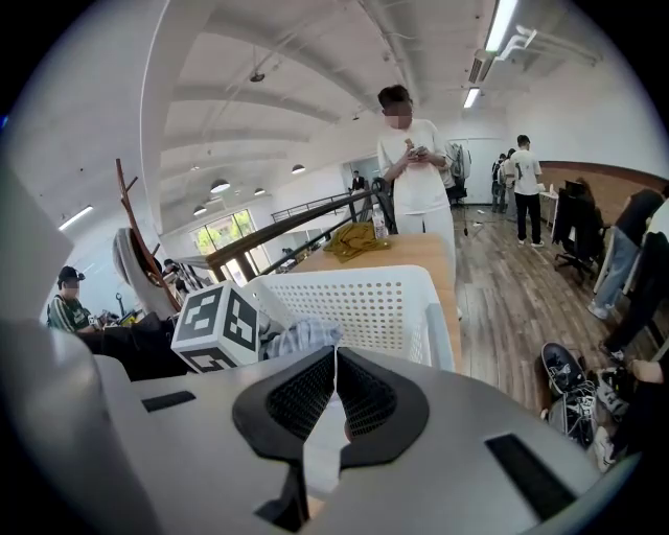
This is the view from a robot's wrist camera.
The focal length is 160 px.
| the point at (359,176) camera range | 546.3 centimeters |
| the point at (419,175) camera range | 85.7 centimeters |
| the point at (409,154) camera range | 76.9 centimeters |
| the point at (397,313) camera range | 25.4 centimeters |
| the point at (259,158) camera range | 459.8 centimeters |
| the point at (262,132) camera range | 351.6 centimeters |
